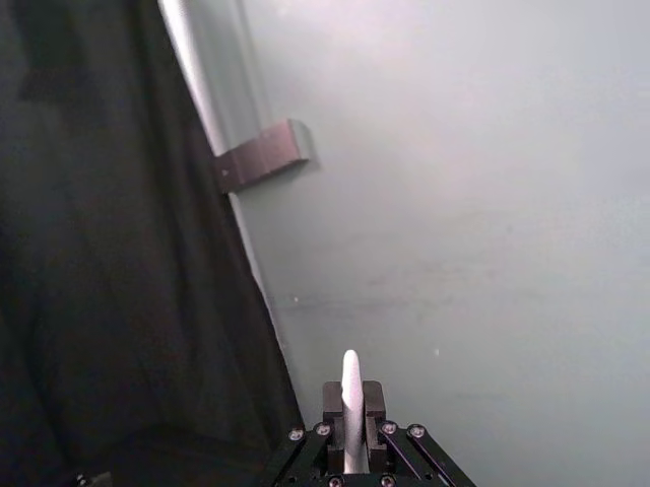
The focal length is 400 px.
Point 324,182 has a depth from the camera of 84 cm.
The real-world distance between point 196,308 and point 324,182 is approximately 44 cm.
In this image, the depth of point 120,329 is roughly 88 cm.
